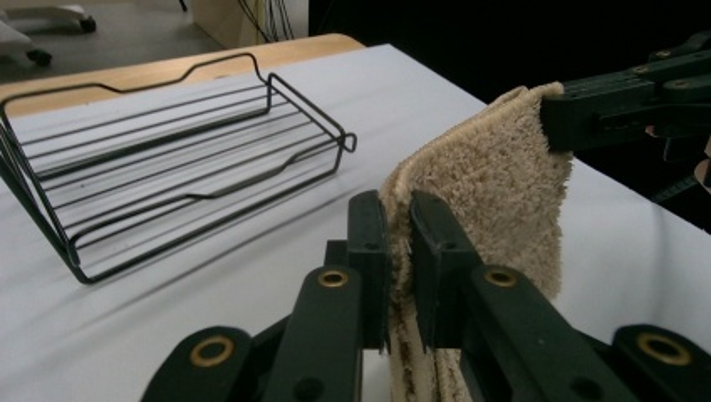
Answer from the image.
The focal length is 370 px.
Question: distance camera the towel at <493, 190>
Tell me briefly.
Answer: Depth: 13.2 cm.

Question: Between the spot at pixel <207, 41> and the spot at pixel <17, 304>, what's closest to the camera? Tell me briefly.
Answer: That would be the spot at pixel <17, 304>.

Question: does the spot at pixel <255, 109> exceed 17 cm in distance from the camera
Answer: yes

